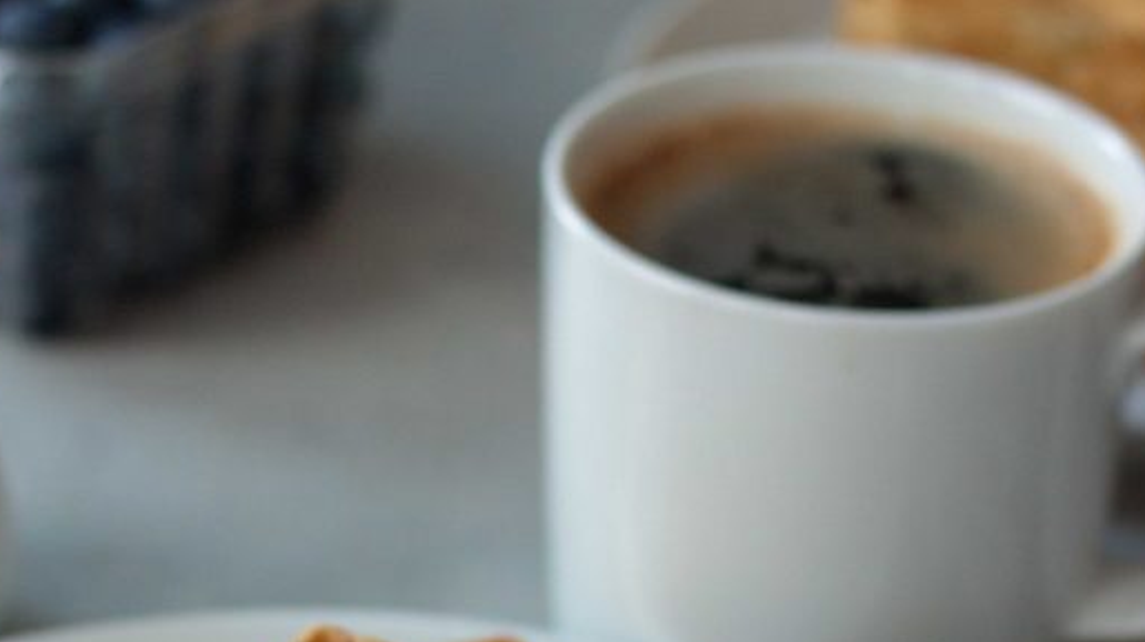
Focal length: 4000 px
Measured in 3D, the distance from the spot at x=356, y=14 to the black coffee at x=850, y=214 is fourteen centimetres.
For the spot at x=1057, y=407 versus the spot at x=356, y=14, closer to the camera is the spot at x=1057, y=407.
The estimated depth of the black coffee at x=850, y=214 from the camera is fifty-nine centimetres.
